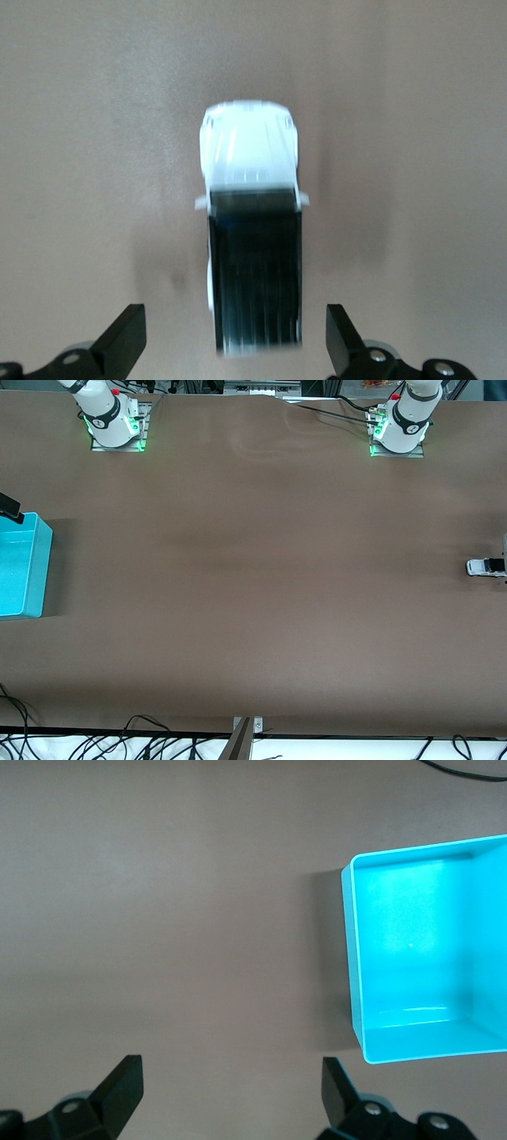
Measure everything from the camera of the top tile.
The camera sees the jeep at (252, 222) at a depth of 0.135 m.
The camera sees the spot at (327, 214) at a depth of 0.183 m.
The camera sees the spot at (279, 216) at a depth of 0.135 m.
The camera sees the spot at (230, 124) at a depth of 0.146 m.
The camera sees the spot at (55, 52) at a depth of 0.156 m.
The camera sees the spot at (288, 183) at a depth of 0.145 m.
